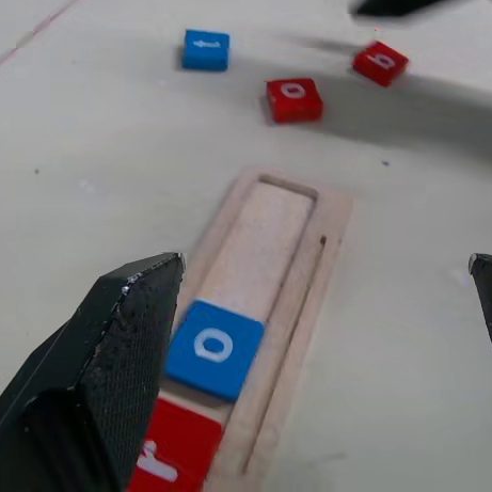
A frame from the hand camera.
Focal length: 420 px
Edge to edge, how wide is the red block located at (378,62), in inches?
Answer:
Approximately 1.2 in.
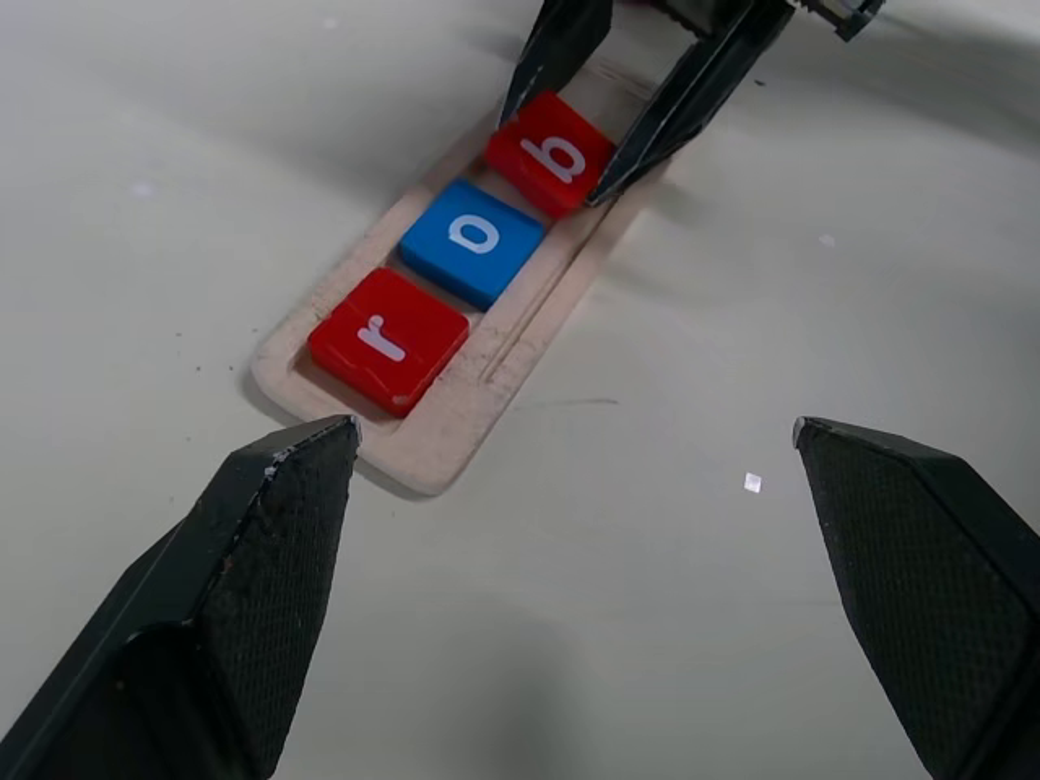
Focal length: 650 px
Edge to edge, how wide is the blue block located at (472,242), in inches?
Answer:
Approximately 1.2 in.
